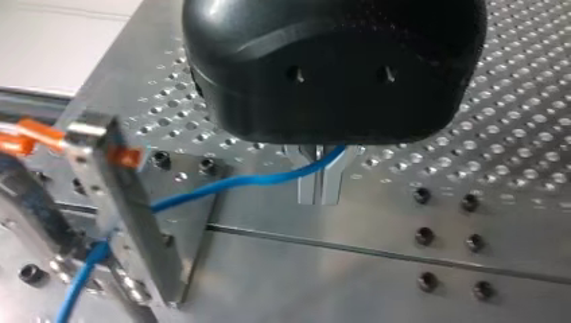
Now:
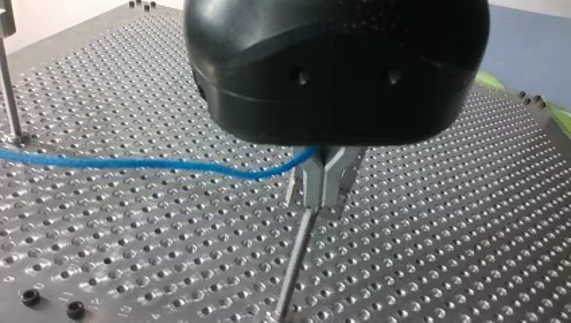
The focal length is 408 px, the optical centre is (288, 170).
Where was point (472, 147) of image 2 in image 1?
out of view
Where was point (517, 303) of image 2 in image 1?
out of view
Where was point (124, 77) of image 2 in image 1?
out of view
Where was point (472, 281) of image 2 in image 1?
out of view
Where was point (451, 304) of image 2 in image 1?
out of view
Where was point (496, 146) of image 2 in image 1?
out of view
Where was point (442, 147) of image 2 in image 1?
out of view
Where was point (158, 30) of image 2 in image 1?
out of view
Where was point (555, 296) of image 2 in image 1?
out of view
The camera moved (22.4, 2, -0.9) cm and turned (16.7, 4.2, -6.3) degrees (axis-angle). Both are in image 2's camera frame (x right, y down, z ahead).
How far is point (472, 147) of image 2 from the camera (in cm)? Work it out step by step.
Match in image 1: out of view, so can't triangulate
Depth ≈ 56.6 cm
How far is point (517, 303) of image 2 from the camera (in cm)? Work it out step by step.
Match in image 1: out of view, so can't triangulate
Depth ≈ 34.5 cm
